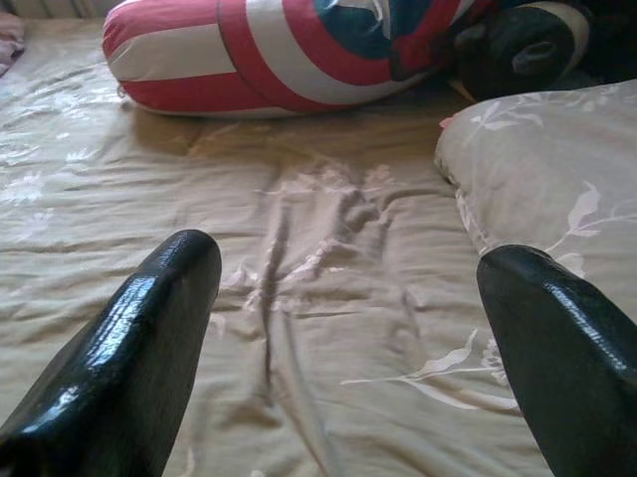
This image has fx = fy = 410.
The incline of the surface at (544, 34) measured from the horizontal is 37°.
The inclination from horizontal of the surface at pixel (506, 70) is 85°.
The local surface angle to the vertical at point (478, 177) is 14°.
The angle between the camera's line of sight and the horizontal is 43°.
